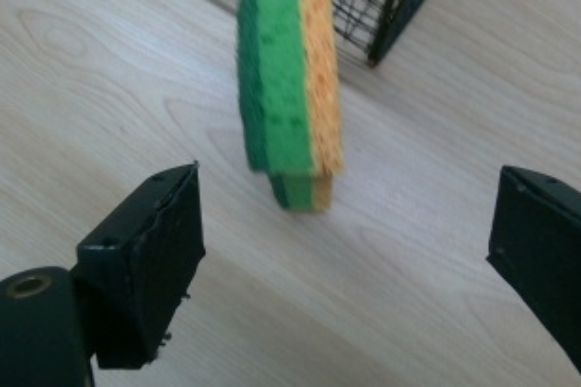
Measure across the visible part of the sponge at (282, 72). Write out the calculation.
True size ~ 2.6 cm
Edge pixels: (238, 75), (336, 70)
Size in pixels = sqrt((336 - 238)**2 + (75 - 70)**2) = 98 px
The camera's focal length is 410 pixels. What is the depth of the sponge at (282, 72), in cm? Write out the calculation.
Distance = focal length * true size / size in pixels = 410 * 2.6 / 98 = 10.9 cm
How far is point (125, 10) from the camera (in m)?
0.22
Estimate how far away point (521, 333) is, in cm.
18.9
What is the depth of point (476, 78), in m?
0.21
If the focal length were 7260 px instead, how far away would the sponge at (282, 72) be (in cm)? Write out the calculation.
Distance = focal length * true size / size in pixels = 7260 * 2.6 / 98 = 192.6 cm
